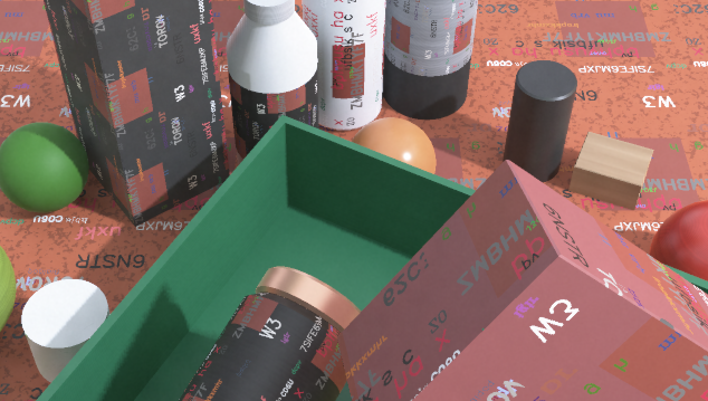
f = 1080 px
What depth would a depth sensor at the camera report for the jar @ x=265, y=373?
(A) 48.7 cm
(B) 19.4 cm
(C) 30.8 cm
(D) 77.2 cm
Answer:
(A) 48.7 cm
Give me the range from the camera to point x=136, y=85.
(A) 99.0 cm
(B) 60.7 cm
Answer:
(B) 60.7 cm
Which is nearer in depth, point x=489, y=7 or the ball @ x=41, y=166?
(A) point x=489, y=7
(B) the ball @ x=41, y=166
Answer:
(B) the ball @ x=41, y=166
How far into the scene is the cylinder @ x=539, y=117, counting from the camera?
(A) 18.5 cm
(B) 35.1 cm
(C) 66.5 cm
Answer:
(C) 66.5 cm
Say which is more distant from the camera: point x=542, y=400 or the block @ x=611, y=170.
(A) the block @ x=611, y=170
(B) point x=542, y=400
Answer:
(A) the block @ x=611, y=170
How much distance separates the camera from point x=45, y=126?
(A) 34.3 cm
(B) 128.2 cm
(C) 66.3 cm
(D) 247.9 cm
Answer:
(C) 66.3 cm
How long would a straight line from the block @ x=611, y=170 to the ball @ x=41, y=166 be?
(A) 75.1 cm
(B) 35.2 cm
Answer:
(B) 35.2 cm
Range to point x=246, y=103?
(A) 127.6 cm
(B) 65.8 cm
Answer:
(B) 65.8 cm
